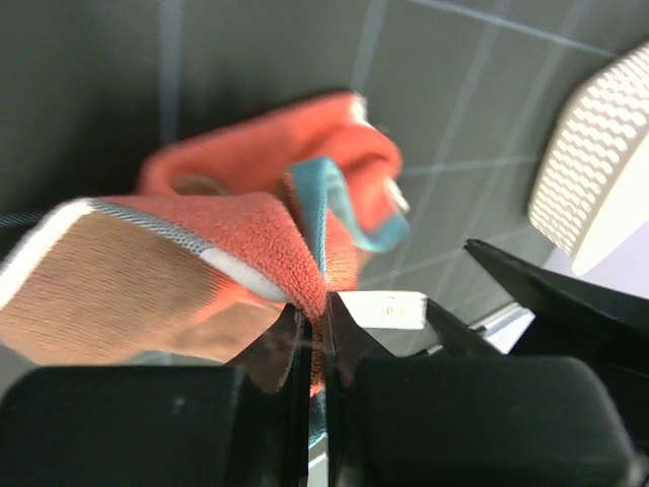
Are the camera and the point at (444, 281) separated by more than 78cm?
nope
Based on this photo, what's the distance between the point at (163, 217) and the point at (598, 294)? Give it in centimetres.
21.9cm
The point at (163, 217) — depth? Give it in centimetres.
13.1cm
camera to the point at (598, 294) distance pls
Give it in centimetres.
21.2cm
